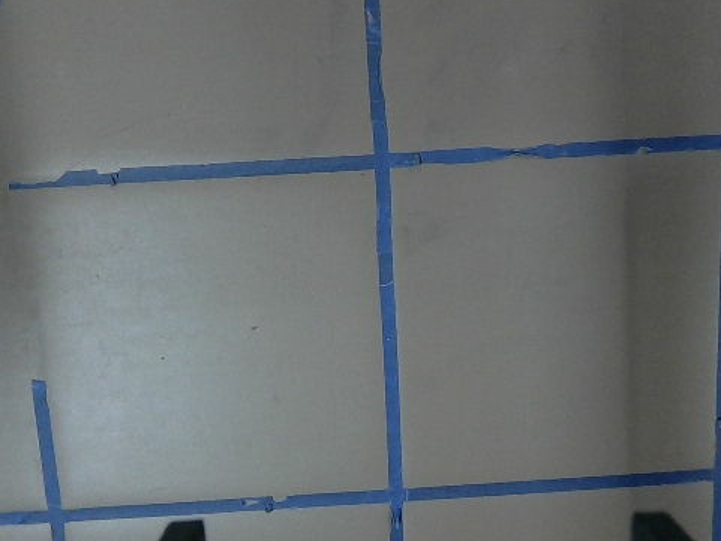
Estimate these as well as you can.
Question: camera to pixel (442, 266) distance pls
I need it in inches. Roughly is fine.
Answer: 19in

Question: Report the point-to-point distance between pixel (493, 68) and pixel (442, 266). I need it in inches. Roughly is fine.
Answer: 5in

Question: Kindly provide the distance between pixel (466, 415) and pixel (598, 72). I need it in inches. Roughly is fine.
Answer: 10in

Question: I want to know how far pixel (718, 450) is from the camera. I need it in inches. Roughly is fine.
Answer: 20in

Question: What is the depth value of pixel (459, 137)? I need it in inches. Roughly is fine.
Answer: 18in

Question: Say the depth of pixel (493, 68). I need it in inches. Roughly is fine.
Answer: 18in

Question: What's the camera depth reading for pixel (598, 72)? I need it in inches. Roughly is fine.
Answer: 18in

